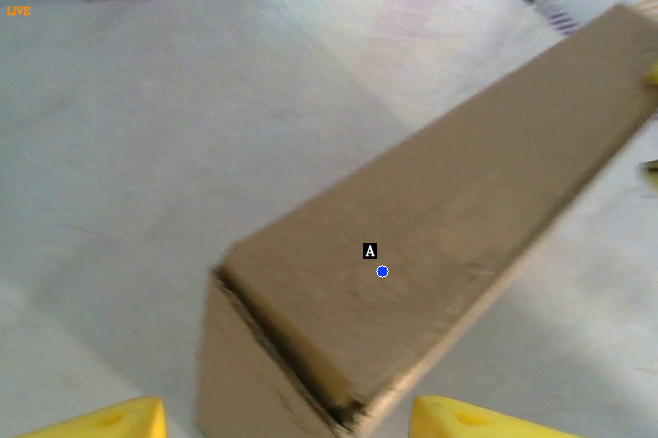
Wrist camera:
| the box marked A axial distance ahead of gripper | 3 cm |
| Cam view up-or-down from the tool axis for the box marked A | up |
